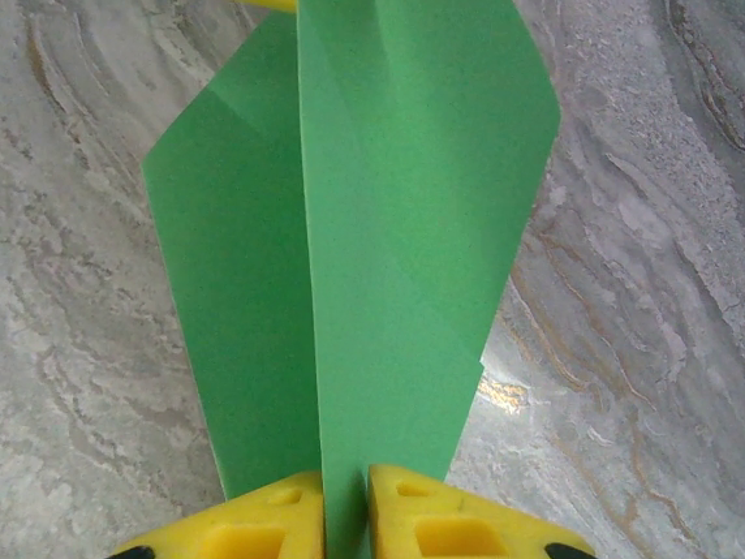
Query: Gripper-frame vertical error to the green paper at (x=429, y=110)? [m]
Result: Up: 0.059 metres.
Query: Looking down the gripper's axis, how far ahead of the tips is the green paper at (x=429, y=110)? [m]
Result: Around 0.085 metres.
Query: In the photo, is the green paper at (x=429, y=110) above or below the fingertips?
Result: Above.
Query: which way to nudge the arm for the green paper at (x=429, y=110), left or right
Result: Right.
